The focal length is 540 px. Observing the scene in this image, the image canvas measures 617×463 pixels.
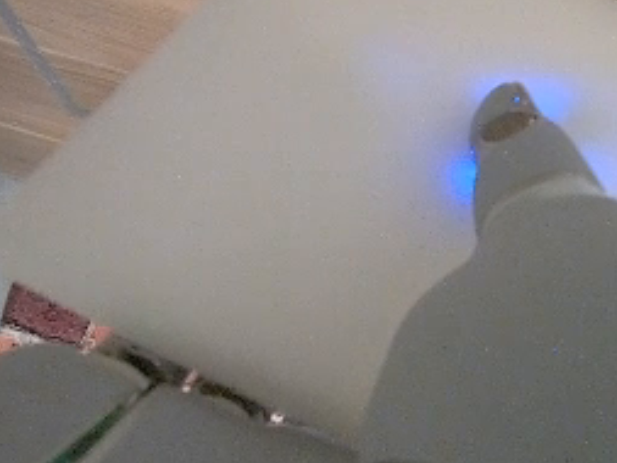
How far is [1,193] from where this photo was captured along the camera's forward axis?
2.848 feet

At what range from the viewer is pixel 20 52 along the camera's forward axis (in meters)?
0.535

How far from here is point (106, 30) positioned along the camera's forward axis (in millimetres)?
464

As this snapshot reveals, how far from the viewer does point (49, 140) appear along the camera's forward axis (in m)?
0.691

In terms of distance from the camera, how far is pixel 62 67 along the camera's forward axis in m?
0.532

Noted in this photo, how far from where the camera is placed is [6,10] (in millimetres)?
485
